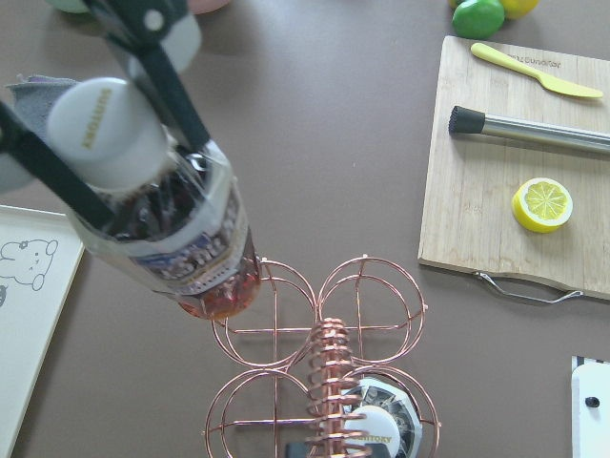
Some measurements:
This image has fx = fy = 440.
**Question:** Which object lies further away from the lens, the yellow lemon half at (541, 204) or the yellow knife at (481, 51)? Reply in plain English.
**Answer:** The yellow knife is deeper.

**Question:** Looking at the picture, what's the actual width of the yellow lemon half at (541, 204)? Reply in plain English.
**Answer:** Roughly 59 mm.

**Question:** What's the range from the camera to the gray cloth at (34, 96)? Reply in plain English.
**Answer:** I'd say 575 mm.

